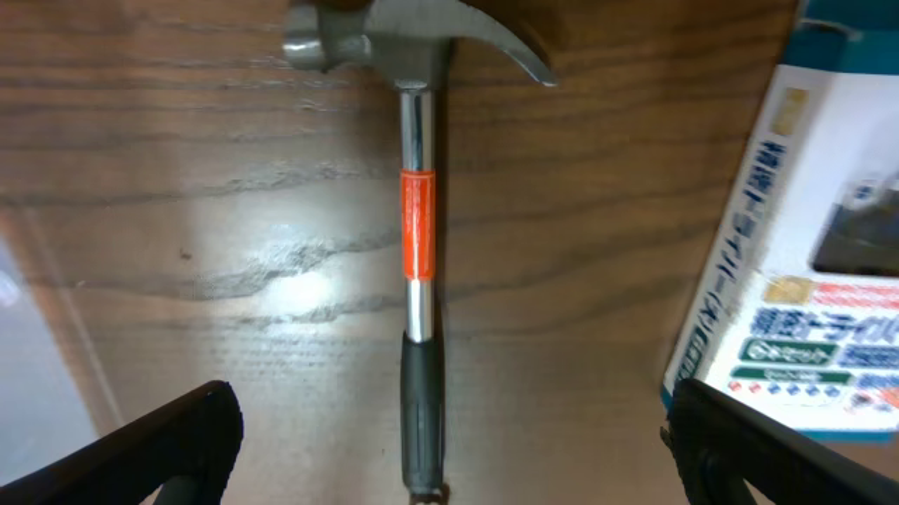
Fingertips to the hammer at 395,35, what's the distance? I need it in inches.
3.4 in
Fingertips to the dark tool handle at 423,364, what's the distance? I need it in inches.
2.6 in
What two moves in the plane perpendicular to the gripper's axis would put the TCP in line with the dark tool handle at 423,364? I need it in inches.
left 0.3 in; down 1.3 in
